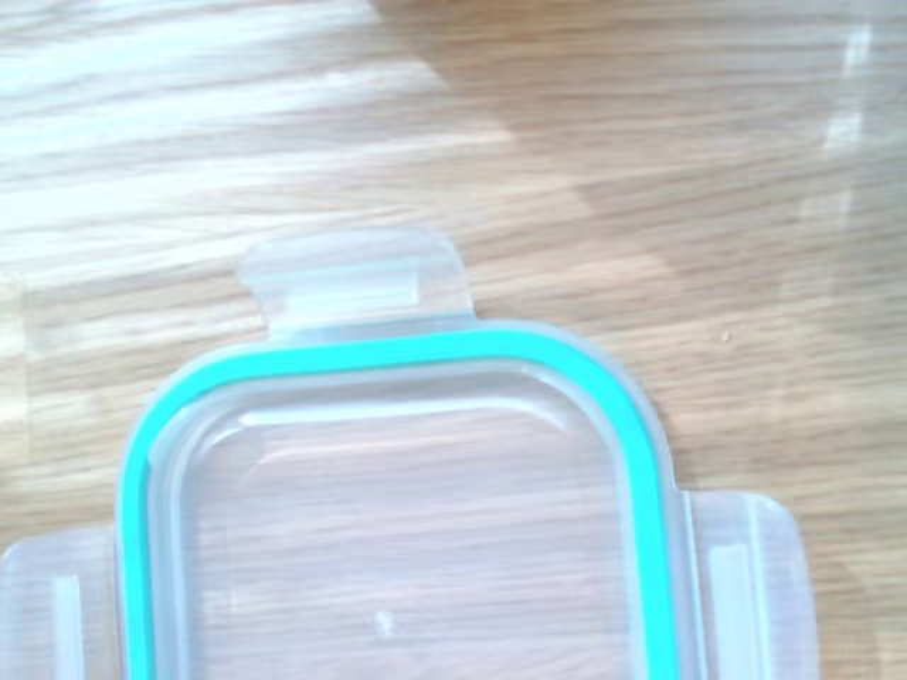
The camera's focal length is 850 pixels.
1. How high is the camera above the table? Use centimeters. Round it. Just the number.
19
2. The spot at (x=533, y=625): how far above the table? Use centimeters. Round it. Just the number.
0
